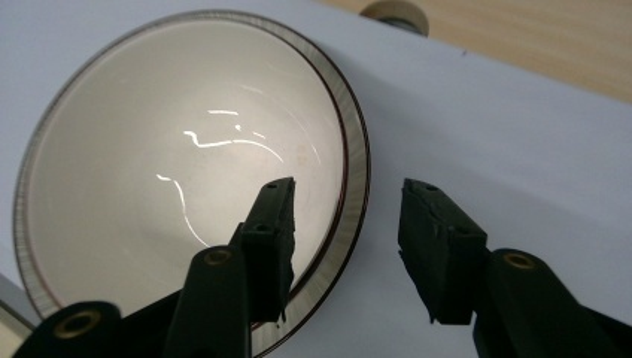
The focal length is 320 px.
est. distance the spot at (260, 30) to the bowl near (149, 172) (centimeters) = 10.2
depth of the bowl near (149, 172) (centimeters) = 18.8
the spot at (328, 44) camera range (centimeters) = 19.2
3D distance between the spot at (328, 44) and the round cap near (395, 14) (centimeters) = 6.1
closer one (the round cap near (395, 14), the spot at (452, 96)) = spot at (452, 96)
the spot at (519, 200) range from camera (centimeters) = 15.7
